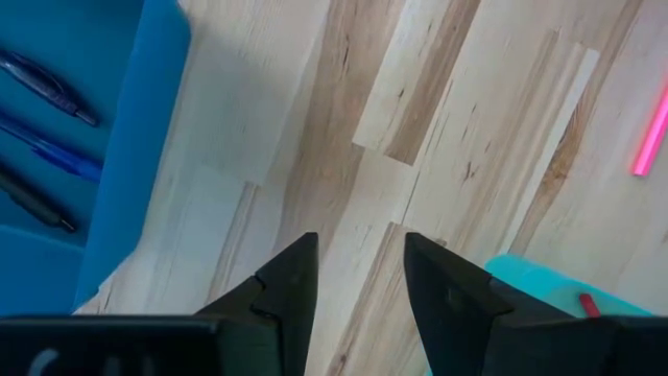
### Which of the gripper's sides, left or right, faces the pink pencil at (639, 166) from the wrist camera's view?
Right

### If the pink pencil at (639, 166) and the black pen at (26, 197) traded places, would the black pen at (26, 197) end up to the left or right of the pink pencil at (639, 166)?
Right

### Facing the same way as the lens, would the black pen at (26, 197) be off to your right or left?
Left

